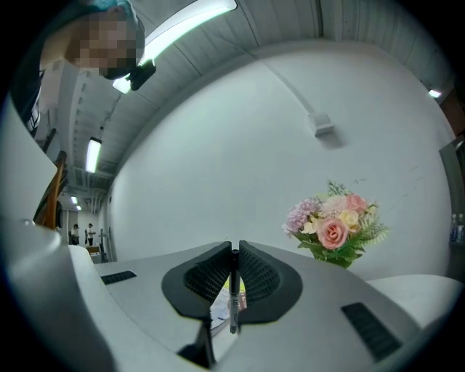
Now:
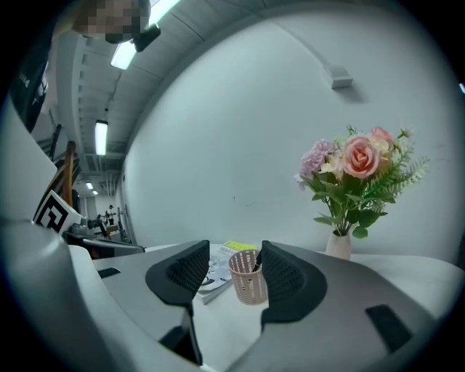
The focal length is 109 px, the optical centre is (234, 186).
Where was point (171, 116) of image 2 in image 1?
[165, 147]
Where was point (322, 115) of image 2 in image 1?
[307, 162]
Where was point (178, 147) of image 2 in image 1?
[170, 181]
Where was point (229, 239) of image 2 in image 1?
hidden
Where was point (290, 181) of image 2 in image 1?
[278, 226]
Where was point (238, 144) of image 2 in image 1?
[230, 187]
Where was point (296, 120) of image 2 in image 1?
[283, 168]
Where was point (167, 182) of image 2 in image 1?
[157, 213]
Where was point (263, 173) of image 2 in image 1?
[253, 216]
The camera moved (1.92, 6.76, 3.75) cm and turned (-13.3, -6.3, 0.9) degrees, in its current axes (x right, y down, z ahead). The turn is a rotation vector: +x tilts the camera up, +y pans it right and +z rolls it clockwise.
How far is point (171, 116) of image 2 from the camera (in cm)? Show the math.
Match in image 1: (165, 147)
Lens distortion: too large to triangulate
Estimated depth: about 76.5 cm
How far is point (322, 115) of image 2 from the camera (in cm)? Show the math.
Match in image 1: (307, 162)
Lens distortion: too large to triangulate
Estimated depth: about 27.9 cm
